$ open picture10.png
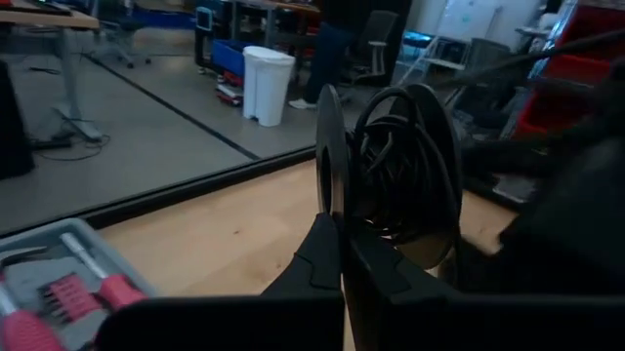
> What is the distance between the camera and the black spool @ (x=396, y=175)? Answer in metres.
Roughly 0.12 m
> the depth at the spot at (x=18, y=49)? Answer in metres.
Roughly 1.85 m
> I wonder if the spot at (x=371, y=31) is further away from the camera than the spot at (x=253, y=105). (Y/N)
Y
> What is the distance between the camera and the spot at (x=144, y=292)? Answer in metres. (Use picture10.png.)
Roughly 0.25 m
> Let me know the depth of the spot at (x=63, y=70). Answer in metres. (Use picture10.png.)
Roughly 2.10 m
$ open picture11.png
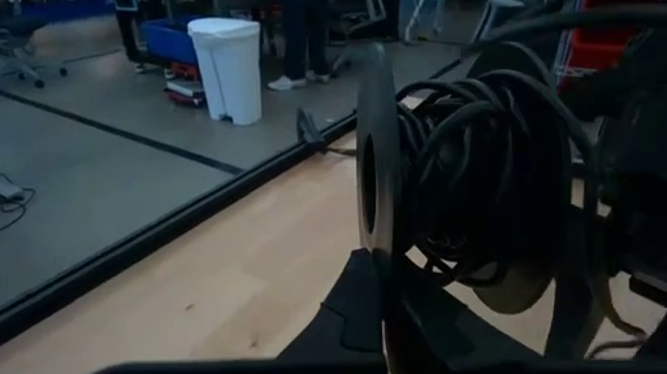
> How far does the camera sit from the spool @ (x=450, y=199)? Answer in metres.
Roughly 0.11 m
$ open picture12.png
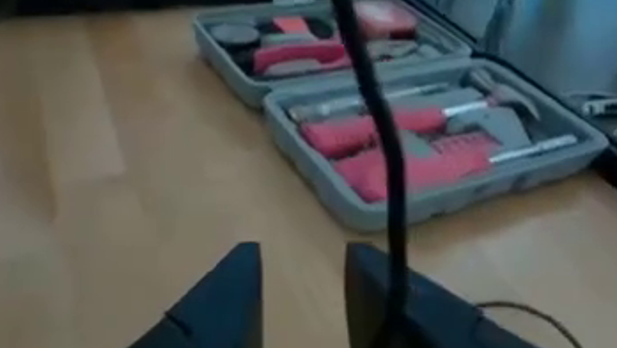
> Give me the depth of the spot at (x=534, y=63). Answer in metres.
Roughly 2.38 m
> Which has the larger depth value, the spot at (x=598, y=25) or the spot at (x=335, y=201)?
The spot at (x=598, y=25)
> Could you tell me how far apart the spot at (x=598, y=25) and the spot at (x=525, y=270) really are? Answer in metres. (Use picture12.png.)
Roughly 2.86 m
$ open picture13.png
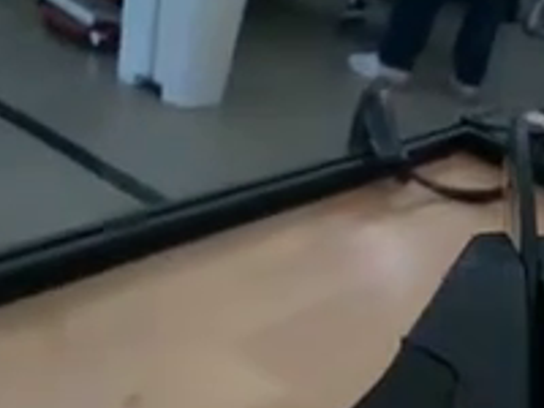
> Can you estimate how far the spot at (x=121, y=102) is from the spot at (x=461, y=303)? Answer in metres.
Roughly 2.84 m
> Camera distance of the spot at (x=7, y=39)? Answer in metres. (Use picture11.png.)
Roughly 3.72 m
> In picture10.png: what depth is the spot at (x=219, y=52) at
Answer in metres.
Roughly 3.29 m
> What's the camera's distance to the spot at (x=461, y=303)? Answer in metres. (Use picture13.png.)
Roughly 0.08 m
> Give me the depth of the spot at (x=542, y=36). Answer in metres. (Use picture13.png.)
Roughly 4.55 m
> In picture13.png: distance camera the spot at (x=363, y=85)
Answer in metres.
Roughly 3.41 m
